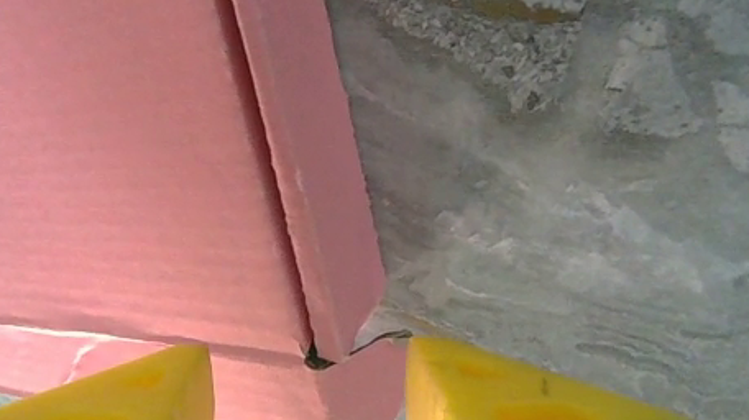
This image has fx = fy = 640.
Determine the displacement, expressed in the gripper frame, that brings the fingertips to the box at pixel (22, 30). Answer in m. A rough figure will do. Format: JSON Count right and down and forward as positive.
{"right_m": -0.06, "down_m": -0.04, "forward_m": 0.05}
